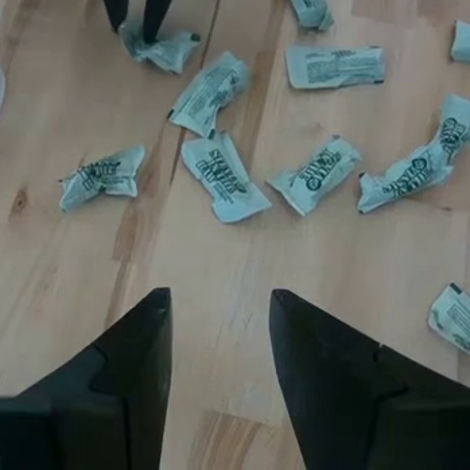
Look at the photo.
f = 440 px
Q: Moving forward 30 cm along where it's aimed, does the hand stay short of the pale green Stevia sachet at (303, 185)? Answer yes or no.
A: No
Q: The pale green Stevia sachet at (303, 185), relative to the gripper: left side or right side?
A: Right
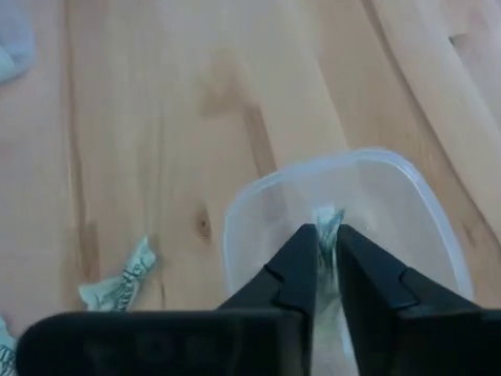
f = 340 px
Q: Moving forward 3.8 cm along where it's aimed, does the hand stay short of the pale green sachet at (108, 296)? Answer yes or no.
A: Yes
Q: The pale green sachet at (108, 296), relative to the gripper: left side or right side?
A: Left
